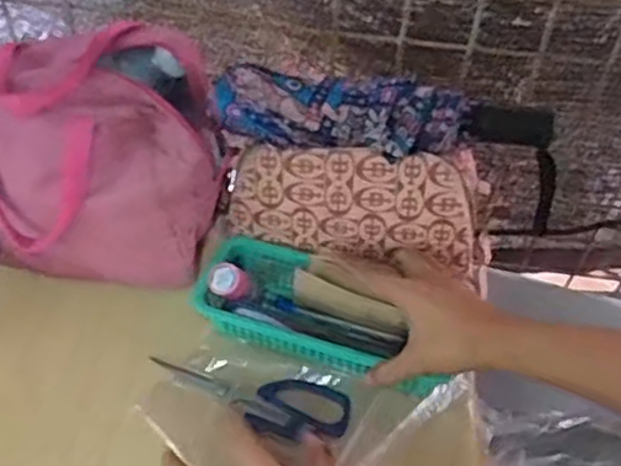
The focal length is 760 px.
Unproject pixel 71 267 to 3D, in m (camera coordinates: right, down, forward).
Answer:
(-0.219, 0.032, 0.691)

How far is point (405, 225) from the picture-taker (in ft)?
2.203

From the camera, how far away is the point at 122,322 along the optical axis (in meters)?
0.702

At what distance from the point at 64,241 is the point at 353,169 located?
0.263 metres

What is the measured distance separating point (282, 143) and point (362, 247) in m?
0.135

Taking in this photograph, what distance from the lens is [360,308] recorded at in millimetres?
660

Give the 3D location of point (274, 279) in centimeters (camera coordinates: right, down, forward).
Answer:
(-3.5, 4.5, 73.3)

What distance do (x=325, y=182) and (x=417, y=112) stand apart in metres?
0.102

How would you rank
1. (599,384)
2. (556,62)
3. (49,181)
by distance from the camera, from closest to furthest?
(599,384) → (49,181) → (556,62)

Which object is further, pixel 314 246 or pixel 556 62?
pixel 556 62

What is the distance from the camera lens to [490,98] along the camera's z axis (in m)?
0.973

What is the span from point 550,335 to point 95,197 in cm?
37.9

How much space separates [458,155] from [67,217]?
1.125ft

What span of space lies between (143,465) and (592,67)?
0.694 meters

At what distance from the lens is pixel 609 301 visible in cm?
86.1

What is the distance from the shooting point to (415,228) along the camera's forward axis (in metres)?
0.672

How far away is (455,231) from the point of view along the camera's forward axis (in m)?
0.673

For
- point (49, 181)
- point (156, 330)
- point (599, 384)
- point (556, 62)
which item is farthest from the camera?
point (556, 62)

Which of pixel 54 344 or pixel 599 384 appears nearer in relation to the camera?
pixel 599 384

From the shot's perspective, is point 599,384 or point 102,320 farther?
point 102,320

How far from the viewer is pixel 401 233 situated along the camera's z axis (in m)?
0.679

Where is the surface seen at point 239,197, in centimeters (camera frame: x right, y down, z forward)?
(-6.5, -3.2, 68.7)

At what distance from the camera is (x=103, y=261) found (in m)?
0.680
